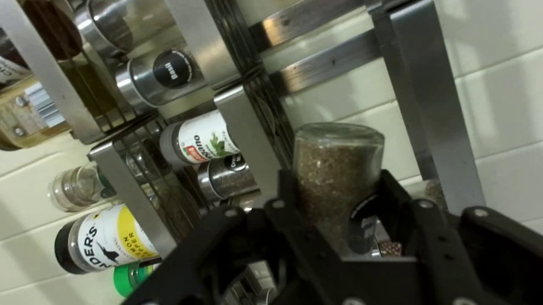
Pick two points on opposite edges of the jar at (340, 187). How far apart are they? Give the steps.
True size ≈ 3.4 cm
Edge pixels: (298, 182), (373, 191)
Size in pixels = √((373 − 298)² + (191 − 182)²) = 76 px
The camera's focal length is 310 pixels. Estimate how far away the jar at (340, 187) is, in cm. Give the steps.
Depth = focal length × true size / size in pixels = 310 × 3.4 / 76 = 13.9 cm
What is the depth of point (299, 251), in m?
0.089
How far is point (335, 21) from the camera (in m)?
0.268
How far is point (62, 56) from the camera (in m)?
0.253
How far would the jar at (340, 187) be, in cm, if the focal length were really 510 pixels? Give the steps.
Depth = focal length × true size / size in pixels = 510 × 3.4 / 76 = 22.8 cm
